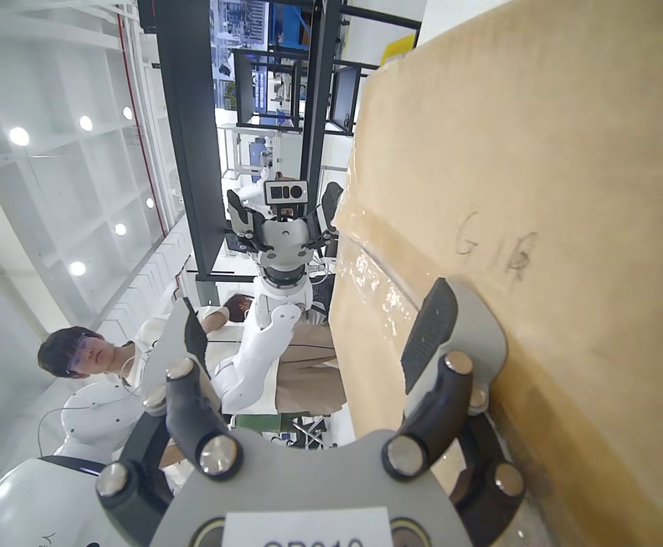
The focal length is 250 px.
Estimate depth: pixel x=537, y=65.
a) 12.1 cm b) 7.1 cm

b

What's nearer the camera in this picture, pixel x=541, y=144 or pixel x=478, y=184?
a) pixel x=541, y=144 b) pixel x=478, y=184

a

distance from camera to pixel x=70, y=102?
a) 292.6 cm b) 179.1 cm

a

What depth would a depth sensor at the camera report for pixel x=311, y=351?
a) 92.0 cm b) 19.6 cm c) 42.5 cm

a

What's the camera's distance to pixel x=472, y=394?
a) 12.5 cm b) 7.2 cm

b

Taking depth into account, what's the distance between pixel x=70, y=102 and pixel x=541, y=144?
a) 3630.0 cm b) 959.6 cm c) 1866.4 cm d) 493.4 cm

d

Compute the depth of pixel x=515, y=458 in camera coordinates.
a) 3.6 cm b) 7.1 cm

b

